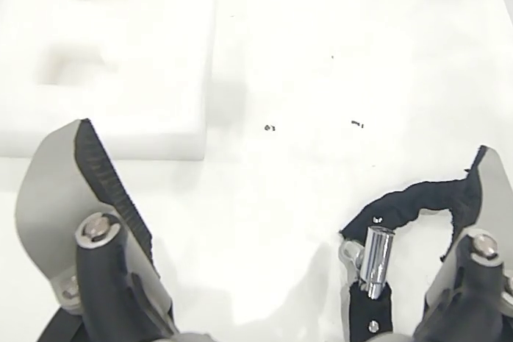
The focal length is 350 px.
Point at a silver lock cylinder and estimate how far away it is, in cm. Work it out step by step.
Location: (377, 254)
Edge pixels: (368, 296), (382, 226)
Span in the image = √((382 - 368)² + (296 - 226)²) = 71 px
True span ≈ 4.8 cm
Distance = focal length · true span / span in the image = 350 · 4.8 / 71 = 23.7 cm
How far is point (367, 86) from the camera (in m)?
0.35
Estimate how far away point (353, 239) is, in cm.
26.8
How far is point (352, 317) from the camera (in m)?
0.23
